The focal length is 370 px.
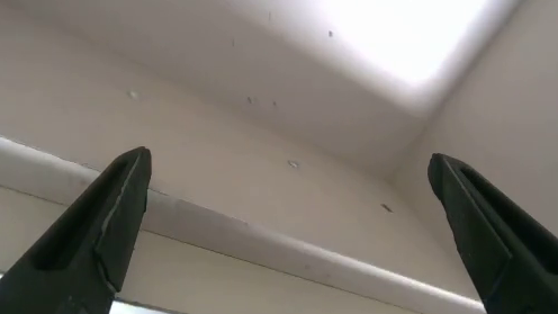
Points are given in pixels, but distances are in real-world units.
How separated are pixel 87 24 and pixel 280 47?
0.389 ft

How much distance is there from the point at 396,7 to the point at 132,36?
16.8 centimetres

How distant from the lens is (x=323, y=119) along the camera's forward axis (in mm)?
275

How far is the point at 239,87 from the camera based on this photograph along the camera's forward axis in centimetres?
25.4

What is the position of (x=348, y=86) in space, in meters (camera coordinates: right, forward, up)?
(0.049, 0.267, 0.050)

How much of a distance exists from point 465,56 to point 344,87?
0.09m

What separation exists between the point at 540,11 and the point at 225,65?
190 mm

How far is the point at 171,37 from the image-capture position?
0.23m

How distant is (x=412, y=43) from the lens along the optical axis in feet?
0.85

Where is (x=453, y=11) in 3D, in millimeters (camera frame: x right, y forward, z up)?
(114, 250, 95)

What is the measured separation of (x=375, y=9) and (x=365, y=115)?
7.3 cm

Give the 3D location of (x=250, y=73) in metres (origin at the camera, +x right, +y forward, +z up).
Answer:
(-0.020, 0.251, 0.056)

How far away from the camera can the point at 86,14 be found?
217mm

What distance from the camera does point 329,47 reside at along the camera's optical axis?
0.25 meters

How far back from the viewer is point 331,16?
0.24 metres

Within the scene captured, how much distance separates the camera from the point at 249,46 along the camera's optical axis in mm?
244

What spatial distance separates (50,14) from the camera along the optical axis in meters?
0.21
